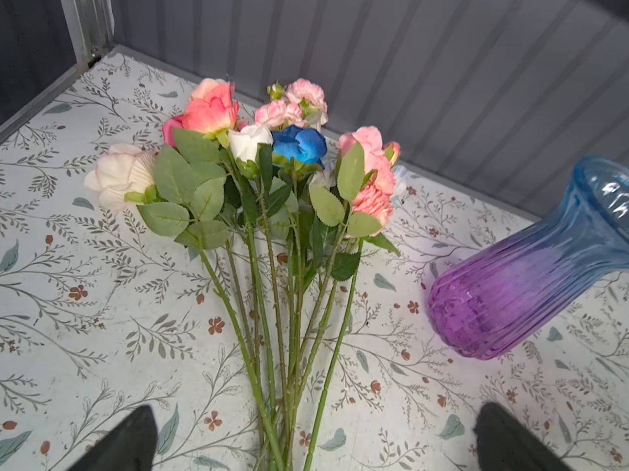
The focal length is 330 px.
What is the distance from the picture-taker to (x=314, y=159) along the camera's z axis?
0.394m

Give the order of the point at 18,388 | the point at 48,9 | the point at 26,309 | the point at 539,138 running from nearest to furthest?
1. the point at 18,388
2. the point at 26,309
3. the point at 48,9
4. the point at 539,138

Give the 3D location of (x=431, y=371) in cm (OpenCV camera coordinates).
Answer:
(13.2, 14.3, 37.5)

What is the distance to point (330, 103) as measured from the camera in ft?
1.809

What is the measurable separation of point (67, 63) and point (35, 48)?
0.215 feet

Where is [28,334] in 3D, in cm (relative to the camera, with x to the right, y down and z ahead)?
(-24.1, 7.8, 28.3)

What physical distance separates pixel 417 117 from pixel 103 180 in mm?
449

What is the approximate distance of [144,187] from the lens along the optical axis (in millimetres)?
344

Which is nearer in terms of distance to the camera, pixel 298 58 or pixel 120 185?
pixel 120 185

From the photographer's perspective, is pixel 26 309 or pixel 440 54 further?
pixel 440 54

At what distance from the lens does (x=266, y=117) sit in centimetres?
43.8

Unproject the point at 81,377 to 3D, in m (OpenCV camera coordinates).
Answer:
(-0.193, 0.110, 0.278)

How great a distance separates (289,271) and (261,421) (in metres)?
0.141

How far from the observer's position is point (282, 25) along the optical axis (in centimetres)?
47.8

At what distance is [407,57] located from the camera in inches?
18.69

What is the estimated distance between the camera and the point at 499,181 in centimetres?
59.7

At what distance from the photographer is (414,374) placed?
1.204 feet

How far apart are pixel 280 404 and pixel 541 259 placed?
10.38 inches

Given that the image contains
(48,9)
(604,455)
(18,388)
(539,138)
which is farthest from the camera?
(539,138)

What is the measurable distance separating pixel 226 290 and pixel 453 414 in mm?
272

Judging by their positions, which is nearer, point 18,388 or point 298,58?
point 18,388

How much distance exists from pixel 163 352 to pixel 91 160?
9.25 inches

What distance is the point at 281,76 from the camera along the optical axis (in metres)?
0.533
